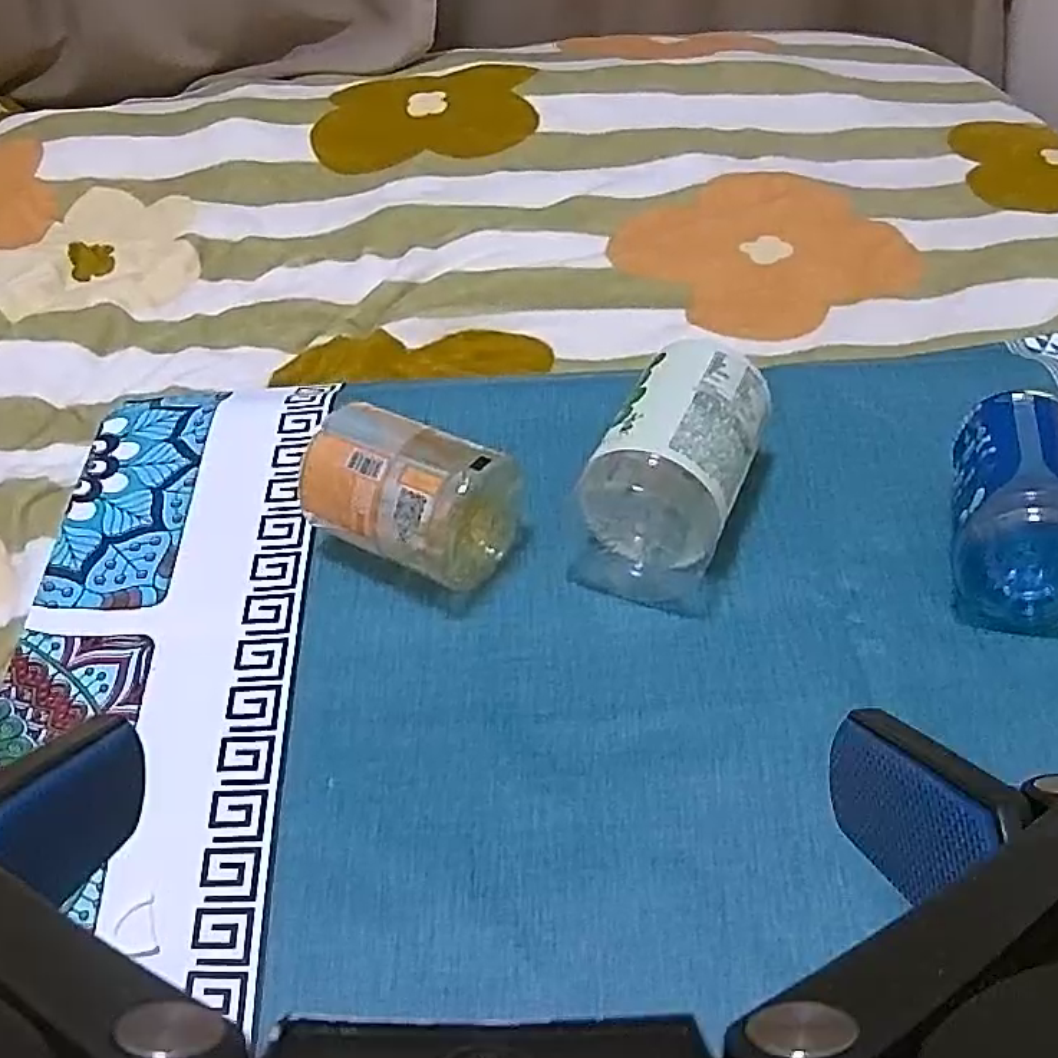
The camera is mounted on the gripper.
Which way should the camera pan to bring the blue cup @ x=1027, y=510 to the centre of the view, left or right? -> right
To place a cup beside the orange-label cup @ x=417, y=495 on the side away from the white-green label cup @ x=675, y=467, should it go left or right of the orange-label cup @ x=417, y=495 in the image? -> left
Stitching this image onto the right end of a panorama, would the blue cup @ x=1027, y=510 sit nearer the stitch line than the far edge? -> no
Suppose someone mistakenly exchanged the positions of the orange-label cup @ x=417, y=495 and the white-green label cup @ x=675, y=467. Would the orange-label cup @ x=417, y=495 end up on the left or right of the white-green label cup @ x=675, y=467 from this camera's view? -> right
